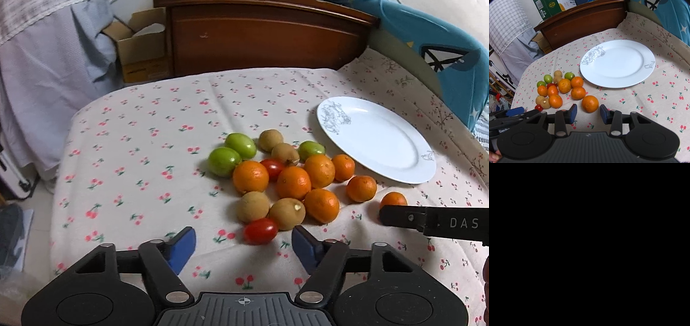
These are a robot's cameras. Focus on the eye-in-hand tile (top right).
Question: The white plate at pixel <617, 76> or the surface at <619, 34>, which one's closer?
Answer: The white plate at pixel <617, 76>.

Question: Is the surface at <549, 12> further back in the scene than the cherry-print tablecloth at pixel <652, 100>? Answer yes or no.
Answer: yes

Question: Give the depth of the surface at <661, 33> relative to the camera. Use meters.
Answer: 0.175m from the camera.

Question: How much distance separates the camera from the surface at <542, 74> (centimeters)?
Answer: About 33.1cm.

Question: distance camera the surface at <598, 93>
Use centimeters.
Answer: I'd say 19.3cm.

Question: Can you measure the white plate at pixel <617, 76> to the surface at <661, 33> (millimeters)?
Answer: I'd say 191mm.

